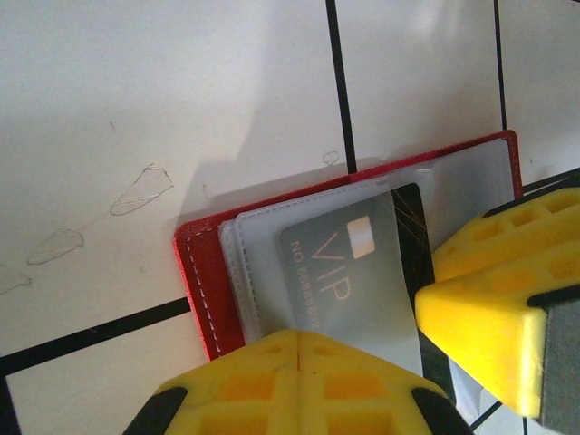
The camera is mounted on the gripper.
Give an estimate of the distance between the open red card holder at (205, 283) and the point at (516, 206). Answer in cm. 11.0 cm
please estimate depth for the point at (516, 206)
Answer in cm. 12.6 cm
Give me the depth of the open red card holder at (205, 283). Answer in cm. 8.7 cm
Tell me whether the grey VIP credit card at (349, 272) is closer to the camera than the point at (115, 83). no
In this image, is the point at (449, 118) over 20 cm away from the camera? no
